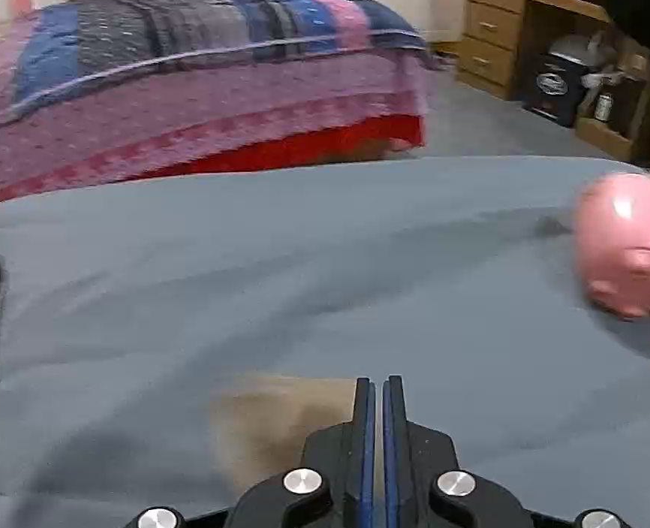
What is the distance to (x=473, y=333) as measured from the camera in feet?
0.787

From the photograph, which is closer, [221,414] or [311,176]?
[221,414]

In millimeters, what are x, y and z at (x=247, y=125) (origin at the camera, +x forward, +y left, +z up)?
(1042, 185, 321)

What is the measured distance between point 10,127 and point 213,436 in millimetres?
902

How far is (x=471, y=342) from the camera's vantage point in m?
0.235

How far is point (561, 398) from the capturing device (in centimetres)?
20.5

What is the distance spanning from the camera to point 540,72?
1944 millimetres

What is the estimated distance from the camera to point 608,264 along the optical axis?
233 mm

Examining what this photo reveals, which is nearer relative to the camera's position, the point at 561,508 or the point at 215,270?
the point at 561,508

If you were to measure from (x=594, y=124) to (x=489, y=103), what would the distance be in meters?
0.547

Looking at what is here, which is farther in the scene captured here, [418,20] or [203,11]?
[418,20]

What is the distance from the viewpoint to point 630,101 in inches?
61.69

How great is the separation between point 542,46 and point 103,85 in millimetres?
2058

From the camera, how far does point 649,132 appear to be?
4.983ft

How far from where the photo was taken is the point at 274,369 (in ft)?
0.729

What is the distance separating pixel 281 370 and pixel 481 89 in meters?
2.411

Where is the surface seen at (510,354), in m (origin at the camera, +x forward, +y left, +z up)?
(0.229, -0.097, -0.048)
